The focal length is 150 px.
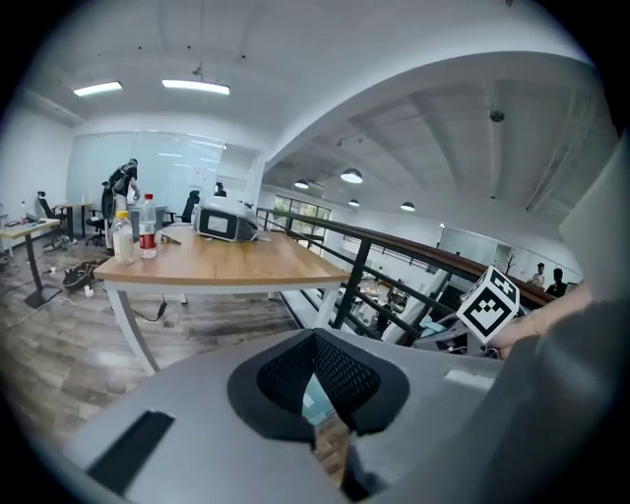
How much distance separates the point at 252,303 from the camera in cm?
149.5

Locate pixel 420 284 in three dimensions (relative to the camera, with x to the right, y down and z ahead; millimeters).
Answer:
(4320, 1247, 5216)

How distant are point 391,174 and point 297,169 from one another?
13.005ft

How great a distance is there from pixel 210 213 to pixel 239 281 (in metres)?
0.55

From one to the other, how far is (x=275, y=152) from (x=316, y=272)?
329.6cm

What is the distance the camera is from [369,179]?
19.432 feet

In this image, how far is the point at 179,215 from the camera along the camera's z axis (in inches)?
101.57

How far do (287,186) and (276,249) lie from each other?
6.36 meters

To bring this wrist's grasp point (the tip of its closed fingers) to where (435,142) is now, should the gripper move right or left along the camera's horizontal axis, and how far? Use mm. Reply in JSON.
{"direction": "right", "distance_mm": 2922}

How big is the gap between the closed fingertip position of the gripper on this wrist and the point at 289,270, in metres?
0.52

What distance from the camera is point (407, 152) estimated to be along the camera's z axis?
3.35 meters

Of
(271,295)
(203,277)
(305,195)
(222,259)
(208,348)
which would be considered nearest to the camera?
(203,277)

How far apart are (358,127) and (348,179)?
1426mm

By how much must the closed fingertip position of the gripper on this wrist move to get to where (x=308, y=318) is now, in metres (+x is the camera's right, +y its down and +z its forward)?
(-0.055, 0.565, 1.258)

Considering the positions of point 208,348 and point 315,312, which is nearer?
point 208,348

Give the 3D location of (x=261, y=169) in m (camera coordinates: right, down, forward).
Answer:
(-1.284, -2.081, 3.290)

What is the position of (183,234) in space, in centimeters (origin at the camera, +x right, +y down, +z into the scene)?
(-76.9, -11.5, 71.9)

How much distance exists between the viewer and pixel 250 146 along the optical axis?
2.95 metres

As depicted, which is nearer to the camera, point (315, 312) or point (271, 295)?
point (315, 312)

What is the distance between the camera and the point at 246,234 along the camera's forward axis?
86.6 cm

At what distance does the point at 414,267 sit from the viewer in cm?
553.2

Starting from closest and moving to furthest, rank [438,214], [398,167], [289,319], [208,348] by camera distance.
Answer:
[208,348] < [289,319] < [398,167] < [438,214]

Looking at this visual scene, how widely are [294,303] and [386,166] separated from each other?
213.10 inches

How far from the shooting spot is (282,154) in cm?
265.4

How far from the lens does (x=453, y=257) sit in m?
0.51

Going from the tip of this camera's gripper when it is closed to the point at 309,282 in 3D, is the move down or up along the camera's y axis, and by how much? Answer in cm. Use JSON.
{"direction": "down", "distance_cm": 6.1}

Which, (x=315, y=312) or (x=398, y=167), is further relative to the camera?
(x=398, y=167)
